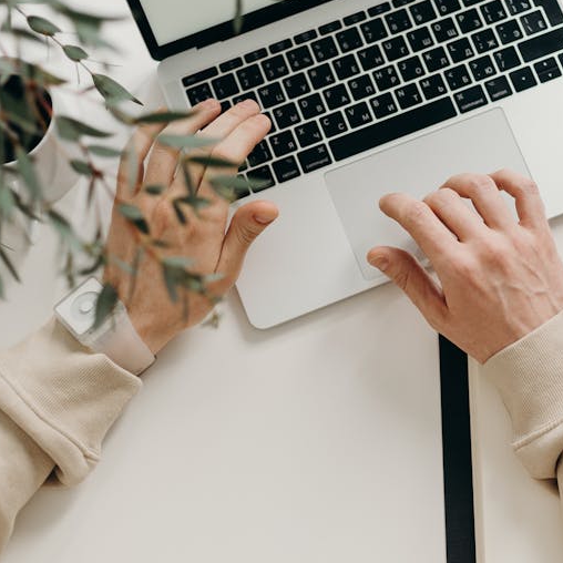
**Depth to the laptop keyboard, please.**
96.3 centimetres, roughly.

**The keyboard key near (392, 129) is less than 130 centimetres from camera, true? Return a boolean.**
true

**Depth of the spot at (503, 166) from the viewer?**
It's 95.7 centimetres away.

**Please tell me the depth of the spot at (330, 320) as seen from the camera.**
Around 95.5 centimetres.

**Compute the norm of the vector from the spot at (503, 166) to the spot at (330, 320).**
Roughly 16.7 centimetres in a straight line.

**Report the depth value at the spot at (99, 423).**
Approximately 91.0 centimetres.

